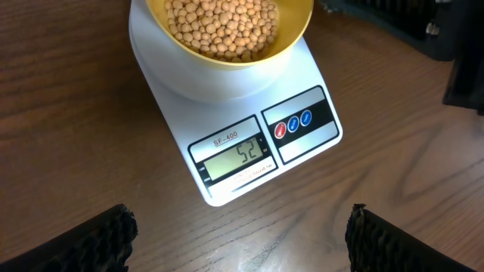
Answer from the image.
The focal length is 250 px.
Along the gripper's pointing direction, the display at <236, 158> lies ahead of the fingertips by 121 mm.
The sideways correction needed to align the end effector with the scale at <220, 113> is 21 mm to the left.
The left-right offset of the display at <236, 158> with respect to the end effector is 7 mm to the left.
Measured from the camera, the scale at <220, 113> is 219 mm away.
